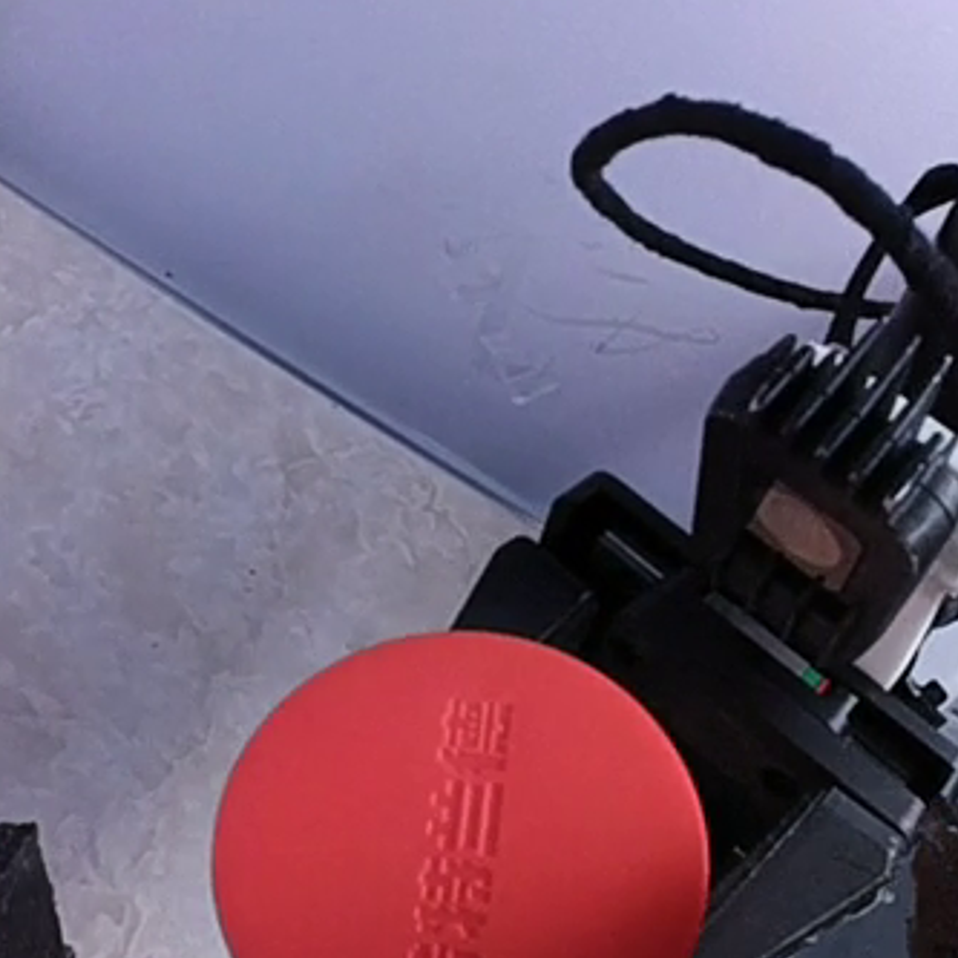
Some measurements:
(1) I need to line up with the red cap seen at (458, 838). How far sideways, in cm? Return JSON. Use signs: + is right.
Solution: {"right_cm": -0.3}
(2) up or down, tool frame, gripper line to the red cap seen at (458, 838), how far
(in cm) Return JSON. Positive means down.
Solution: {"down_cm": -0.2}
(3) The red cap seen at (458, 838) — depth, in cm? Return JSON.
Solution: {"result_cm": 9.8}
